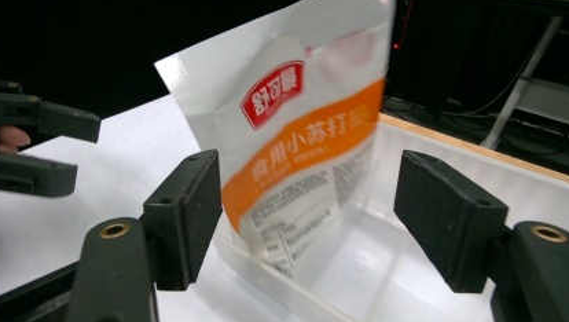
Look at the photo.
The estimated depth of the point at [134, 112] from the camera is 44.1 centimeters.
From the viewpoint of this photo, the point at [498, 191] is 21.1 centimeters away.
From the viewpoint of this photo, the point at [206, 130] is 13.9 centimeters away.
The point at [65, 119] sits 22.4 centimeters from the camera.
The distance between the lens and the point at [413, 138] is 23.1 centimeters.
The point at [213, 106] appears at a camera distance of 13.7 centimeters.
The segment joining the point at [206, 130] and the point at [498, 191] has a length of 20.4 centimeters.
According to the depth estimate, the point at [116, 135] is 39.1 centimeters from the camera.
